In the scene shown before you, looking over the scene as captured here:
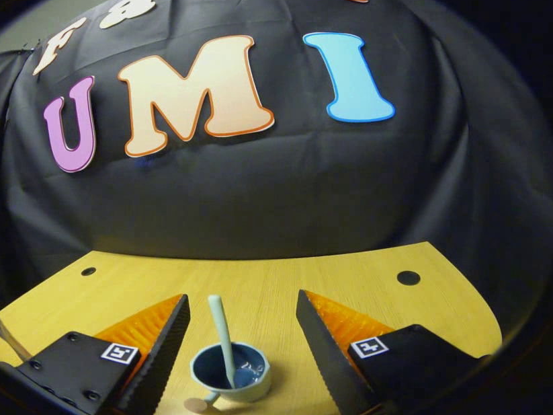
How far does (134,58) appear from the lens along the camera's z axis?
12.69 inches

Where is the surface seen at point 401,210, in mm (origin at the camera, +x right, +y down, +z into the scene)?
(323, 9, 487)

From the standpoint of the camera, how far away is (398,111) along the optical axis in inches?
15.66

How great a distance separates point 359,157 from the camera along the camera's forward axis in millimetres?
437

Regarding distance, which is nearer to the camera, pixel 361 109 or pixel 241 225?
pixel 361 109

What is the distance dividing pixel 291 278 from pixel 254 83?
1.560ft

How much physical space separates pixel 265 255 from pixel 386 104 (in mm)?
506

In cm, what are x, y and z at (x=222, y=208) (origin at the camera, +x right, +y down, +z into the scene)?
(-12.0, 0.2, 47.6)

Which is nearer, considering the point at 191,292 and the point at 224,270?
the point at 191,292

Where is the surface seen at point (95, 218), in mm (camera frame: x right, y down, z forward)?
(-541, 40, 482)

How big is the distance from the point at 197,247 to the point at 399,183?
1.755 ft

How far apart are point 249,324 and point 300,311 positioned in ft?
0.752

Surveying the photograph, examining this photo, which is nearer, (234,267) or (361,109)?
(361,109)

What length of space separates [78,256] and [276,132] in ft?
2.518

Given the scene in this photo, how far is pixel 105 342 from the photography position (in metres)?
0.055

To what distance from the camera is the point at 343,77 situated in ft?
1.231

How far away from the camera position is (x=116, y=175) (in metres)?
0.432

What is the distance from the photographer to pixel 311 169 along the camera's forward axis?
0.446m

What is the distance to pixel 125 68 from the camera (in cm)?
32.6

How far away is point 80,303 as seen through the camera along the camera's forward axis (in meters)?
0.293

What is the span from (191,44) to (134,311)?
0.686 metres
